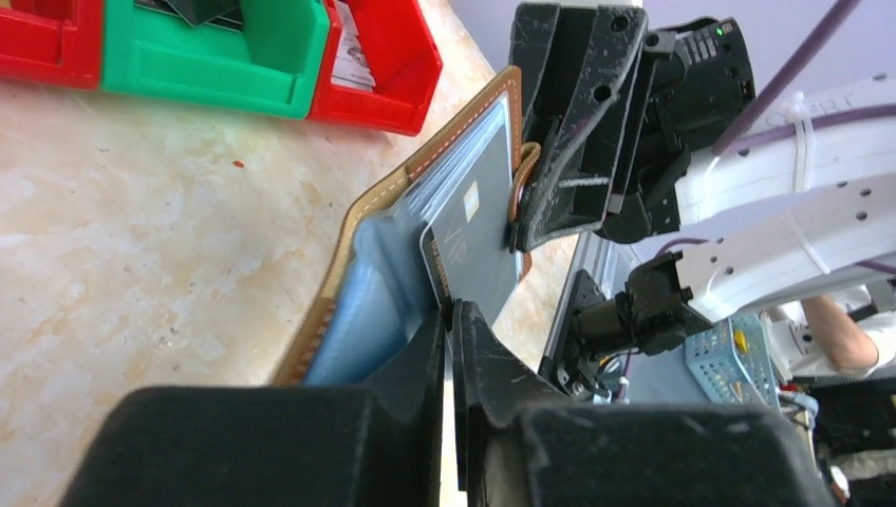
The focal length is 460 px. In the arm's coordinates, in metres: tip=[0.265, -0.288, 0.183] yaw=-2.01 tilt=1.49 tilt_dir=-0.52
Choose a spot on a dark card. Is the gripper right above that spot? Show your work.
Dark card: pixel (468, 258)
Spot straight below the gripper: (455, 312)
Offset right in the picture ≈ -0.004 m
Offset up in the picture ≈ 0.016 m
Picture right, in the arm's axes = (cos(yaw), sin(yaw)) = (cos(-2.01), sin(-2.01)) = (-0.425, -0.905)
Picture up, in the arm's axes = (-sin(yaw), cos(yaw)) = (0.905, -0.425)
Move = offset right × picture right + offset up × picture up = -0.004 × (-0.425, -0.905) + 0.016 × (0.905, -0.425) = (0.016, -0.003) m
Target = tip + move = (0.265, -0.288) + (0.016, -0.003) = (0.281, -0.291) m
Length of the move = √(0.016² + (-0.003)²) = 0.016 m
Lined up (within 0.02 m)? 0.016 < 0.02, so yes
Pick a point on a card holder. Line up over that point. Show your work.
Card holder: pixel (368, 311)
Spot straight below the gripper: (455, 312)
Offset right in the picture ≈ -0.040 m
Offset up in the picture ≈ -0.016 m
Picture right, in the arm's axes = (cos(yaw), sin(yaw)) = (cos(-2.01), sin(-2.01)) = (-0.425, -0.905)
Picture up, in the arm's axes = (-sin(yaw), cos(yaw)) = (0.905, -0.425)
Move = offset right × picture right + offset up × picture up = -0.040 × (-0.425, -0.905) + (-0.016) × (0.905, -0.425) = (0.003, 0.043) m
Target = tip + move = (0.265, -0.288) + (0.003, 0.043) = (0.268, -0.245) m
Length of the move = √(0.003² + 0.043²) = 0.043 m
Lined up before moving (within 0.02 m)? 0.043 ≥ 0.02, so no
